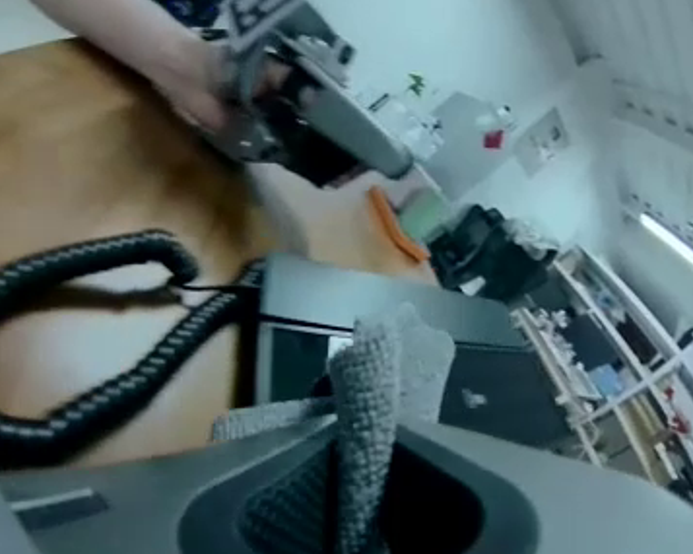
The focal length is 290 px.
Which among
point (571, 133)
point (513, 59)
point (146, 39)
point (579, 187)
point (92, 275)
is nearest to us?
point (92, 275)

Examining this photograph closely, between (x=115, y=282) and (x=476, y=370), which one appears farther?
(x=476, y=370)

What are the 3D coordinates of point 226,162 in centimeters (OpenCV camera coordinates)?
(-10.5, -9.8, 23.5)

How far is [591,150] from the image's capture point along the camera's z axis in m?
2.410

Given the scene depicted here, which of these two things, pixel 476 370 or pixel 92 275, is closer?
pixel 92 275

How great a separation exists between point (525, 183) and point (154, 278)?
331.7 cm

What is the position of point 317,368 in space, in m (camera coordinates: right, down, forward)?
(-0.013, 0.040, 0.126)

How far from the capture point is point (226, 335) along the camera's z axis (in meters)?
0.139

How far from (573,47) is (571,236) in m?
2.228

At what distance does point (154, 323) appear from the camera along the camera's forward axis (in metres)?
0.115

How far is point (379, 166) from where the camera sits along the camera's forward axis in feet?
0.613

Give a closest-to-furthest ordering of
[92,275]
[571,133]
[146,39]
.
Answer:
1. [92,275]
2. [146,39]
3. [571,133]

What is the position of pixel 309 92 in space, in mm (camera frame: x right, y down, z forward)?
(-26, -125, 178)

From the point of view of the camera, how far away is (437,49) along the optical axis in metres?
1.902

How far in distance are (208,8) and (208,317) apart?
2453mm

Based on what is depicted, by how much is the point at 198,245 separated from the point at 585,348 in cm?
322.8

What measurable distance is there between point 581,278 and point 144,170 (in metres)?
4.492

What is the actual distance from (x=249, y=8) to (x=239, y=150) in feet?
0.353

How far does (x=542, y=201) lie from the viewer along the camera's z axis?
278.3 centimetres

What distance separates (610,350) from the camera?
6.781ft

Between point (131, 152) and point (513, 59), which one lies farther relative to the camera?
point (513, 59)

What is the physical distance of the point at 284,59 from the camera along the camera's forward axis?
6.94 inches

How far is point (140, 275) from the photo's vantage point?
0.123 m
